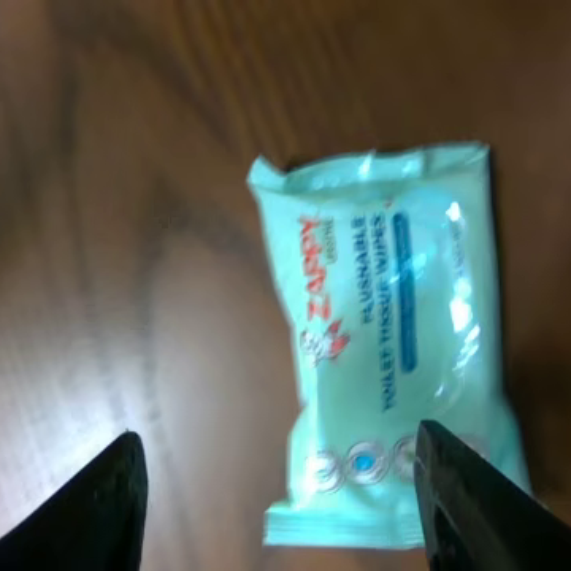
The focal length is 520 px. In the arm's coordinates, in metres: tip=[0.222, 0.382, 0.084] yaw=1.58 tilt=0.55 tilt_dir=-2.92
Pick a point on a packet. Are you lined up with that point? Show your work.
Packet: pixel (378, 224)
Where the gripper would land: (300, 413)
Gap right in the picture ≈ 0.026 m
Gap up in the picture ≈ 0.062 m
Picture right, in the arm's axes = (cos(yaw), sin(yaw)) = (cos(1.58), sin(1.58)) = (-0.009, 1.000)
Picture up, in the arm's axes = (-sin(yaw), cos(yaw)) = (-1.000, -0.009)
Move = gap right × picture right + gap up × picture up = 0.026 × (-0.009, 1.000) + 0.062 × (-1.000, -0.009) = (-0.062, 0.025) m
New position = tip + move = (0.222, 0.382) + (-0.062, 0.025) = (0.160, 0.407) m
Distance to move = √((-0.062)² + 0.025²) = 0.067 m
Lined up (within 0.02 m)? 0.067 ≥ 0.02, so no
